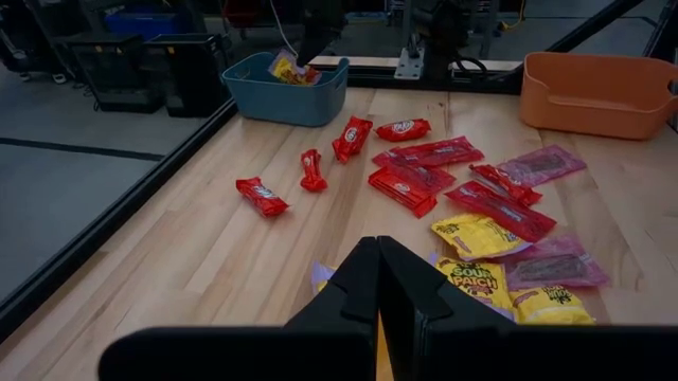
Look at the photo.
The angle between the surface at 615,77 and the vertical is 9 deg.
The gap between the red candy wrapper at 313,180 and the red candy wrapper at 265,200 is 39 mm.
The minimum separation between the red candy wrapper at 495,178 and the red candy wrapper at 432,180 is 27 mm.
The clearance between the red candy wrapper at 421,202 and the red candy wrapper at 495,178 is 76 mm.
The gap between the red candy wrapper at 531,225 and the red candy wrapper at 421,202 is 14 mm.
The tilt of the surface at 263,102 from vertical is 7 deg.
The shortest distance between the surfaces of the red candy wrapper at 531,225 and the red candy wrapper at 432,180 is 15 mm.
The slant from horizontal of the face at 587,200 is 0 deg.
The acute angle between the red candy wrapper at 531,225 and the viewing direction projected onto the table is 39 deg.
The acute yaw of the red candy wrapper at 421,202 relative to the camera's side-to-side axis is 48 deg.
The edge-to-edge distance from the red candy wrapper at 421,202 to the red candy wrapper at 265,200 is 113 mm.
